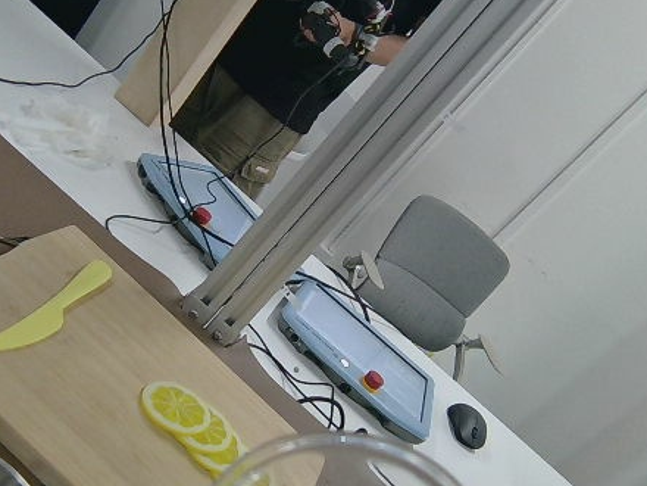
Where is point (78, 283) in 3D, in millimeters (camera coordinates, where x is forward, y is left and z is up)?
(566, 209, -34)

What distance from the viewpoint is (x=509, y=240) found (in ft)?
8.35

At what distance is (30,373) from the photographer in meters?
0.46

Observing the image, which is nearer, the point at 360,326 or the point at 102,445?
the point at 102,445

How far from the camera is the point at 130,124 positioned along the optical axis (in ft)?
4.11

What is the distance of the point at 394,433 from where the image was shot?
1.03 metres

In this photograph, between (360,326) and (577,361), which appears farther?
(577,361)

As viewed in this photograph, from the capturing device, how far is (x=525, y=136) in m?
2.44

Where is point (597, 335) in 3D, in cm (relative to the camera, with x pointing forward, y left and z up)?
(258.7, -101.0, -34.2)

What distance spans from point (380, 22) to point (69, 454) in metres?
1.01

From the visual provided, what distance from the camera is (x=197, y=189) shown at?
115.8 cm

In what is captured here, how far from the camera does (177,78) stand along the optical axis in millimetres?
1285

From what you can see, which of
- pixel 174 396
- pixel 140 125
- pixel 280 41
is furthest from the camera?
pixel 280 41

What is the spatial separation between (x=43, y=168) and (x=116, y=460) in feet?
1.94

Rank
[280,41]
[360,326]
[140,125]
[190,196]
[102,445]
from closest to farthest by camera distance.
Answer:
1. [102,445]
2. [190,196]
3. [360,326]
4. [140,125]
5. [280,41]

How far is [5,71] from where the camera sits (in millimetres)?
1069

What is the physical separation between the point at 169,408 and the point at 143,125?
0.88 meters

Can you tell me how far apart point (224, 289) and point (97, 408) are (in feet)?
0.70

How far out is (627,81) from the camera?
2.34m

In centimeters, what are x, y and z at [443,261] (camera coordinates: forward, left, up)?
(221.4, -38.2, -6.0)

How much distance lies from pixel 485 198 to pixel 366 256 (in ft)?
2.27

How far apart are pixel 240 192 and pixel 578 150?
153.0 cm
